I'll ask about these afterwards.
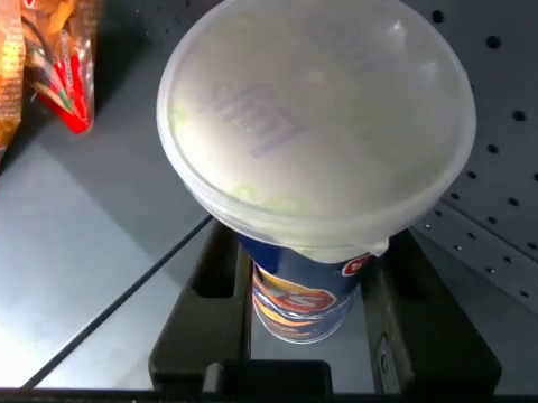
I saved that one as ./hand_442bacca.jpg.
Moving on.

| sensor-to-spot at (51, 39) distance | 29.8 centimeters. |
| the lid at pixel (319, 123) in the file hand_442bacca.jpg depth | 7.0 centimeters. |
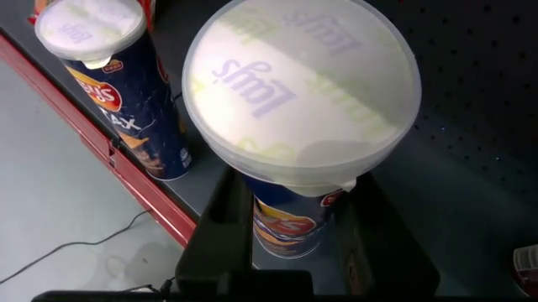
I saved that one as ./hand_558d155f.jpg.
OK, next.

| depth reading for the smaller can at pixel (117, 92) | 21.0 centimeters. |
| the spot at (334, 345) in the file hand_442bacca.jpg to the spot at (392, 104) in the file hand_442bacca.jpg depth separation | 17.2 centimeters. |
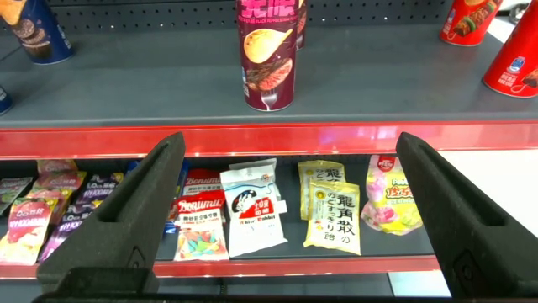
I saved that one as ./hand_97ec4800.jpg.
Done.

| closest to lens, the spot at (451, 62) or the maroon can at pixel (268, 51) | The maroon can at pixel (268, 51). |
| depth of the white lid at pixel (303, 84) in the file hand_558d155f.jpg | 7.2 centimeters. |
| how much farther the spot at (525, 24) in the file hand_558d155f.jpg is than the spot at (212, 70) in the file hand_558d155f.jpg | 16.7 centimeters. |
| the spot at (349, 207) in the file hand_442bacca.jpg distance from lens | 6.4 centimeters. |
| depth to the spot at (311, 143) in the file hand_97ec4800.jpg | 33.9 centimeters. |
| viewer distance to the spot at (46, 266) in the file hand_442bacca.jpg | 29.6 centimeters. |
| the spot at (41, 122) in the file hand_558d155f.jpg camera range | 124.5 centimeters. |
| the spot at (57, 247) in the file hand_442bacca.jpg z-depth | 30.3 centimeters. |
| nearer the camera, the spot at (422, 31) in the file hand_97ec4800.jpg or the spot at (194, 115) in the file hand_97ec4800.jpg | The spot at (194, 115) in the file hand_97ec4800.jpg. |
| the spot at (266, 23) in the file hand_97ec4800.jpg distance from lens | 27.1 centimeters. |
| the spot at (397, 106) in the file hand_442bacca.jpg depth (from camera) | 7.1 centimeters. |
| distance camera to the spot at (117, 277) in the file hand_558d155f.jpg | 107.4 centimeters. |
